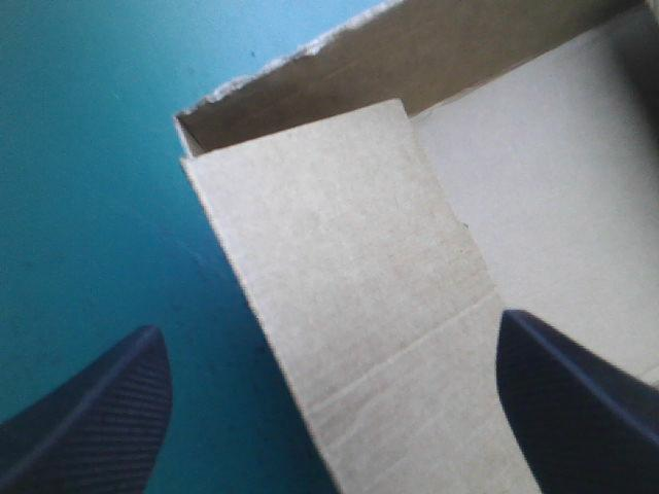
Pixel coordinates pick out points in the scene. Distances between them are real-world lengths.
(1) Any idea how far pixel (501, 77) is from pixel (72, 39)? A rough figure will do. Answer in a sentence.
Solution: It comes to 24 cm.
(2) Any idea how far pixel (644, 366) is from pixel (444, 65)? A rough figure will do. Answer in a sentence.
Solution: It comes to 18 cm.
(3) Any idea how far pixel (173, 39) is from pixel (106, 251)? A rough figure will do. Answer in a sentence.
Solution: It comes to 12 cm.
